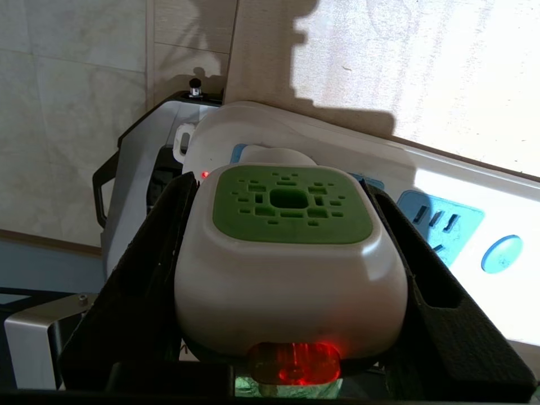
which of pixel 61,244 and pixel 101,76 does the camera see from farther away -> Pixel 61,244.
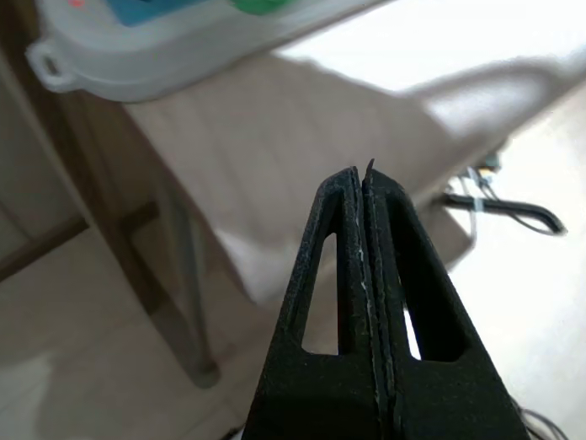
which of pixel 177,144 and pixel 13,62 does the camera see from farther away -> Pixel 13,62.
